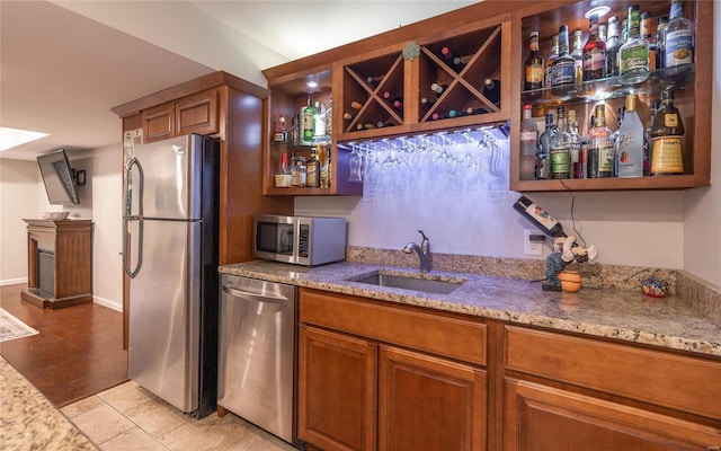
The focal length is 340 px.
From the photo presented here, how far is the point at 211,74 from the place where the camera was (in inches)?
81.7

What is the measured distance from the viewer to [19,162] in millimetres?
5711

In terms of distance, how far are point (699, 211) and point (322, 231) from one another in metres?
1.74

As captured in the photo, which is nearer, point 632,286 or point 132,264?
point 632,286

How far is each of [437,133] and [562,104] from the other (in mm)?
587

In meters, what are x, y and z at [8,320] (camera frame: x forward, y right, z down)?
(3.85, -3.99, 1.08)

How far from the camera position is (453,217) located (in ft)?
6.58

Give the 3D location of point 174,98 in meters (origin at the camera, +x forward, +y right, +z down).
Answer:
(2.37, -1.30, -0.88)

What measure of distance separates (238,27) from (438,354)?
7.25 feet

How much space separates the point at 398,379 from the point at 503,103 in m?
1.30

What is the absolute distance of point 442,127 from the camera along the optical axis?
1685mm

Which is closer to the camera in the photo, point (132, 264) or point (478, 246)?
point (478, 246)

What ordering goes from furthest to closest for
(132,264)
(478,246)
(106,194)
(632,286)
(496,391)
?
1. (106,194)
2. (132,264)
3. (478,246)
4. (632,286)
5. (496,391)

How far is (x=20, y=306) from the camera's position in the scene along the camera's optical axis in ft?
14.7

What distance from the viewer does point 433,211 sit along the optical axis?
6.81 feet

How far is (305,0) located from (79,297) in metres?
4.94

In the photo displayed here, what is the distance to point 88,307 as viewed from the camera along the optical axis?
14.7 feet

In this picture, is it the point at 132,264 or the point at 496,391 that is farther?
the point at 132,264

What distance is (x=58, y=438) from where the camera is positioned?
18.3 inches

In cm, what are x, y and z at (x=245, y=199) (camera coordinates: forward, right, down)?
(223, -76, -17)

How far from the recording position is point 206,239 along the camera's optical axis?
80.4 inches

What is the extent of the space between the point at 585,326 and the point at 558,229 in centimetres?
69

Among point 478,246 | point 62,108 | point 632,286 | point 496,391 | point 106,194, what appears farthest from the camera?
point 106,194
